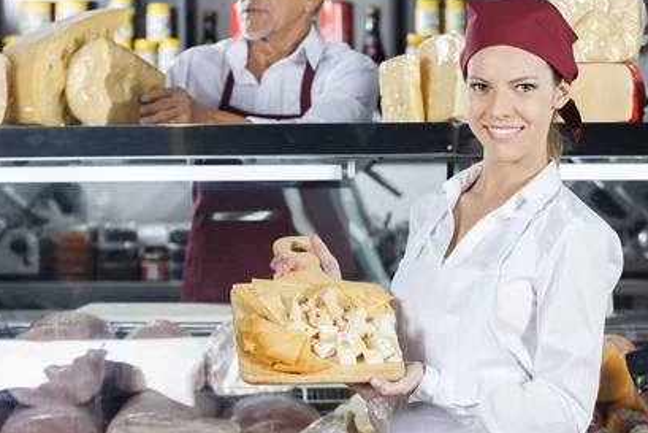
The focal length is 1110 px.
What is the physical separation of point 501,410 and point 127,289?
1.20 m

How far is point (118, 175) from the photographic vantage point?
222cm

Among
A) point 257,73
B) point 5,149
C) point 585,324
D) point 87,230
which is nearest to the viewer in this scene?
point 585,324

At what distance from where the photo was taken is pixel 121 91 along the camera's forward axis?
2.44m

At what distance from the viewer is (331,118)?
9.83 feet

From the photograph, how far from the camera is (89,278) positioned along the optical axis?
8.34 ft

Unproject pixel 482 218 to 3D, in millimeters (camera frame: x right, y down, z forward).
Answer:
(255, 2, 1789)

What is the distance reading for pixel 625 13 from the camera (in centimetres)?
223

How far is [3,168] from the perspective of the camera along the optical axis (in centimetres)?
223

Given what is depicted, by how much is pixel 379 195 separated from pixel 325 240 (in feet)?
0.52

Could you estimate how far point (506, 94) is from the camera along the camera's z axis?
1667 mm

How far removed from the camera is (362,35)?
17.9ft

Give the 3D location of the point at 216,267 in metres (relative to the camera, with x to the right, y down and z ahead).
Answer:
(-0.25, 0.12, 2.60)

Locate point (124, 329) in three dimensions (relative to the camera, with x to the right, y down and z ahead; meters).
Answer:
(-0.45, 0.25, 2.48)

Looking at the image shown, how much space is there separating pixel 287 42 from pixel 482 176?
1611 millimetres

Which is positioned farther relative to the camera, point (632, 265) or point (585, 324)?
point (632, 265)

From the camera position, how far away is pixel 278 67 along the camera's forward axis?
3.34 m

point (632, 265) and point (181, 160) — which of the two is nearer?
point (181, 160)

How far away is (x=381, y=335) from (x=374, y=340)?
0.06 ft

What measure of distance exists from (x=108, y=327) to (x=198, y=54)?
1.23 metres

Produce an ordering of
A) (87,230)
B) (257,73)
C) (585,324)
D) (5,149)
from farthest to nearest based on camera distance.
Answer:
(257,73) → (87,230) → (5,149) → (585,324)

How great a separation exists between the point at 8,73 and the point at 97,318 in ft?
1.88

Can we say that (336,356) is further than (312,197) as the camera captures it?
No
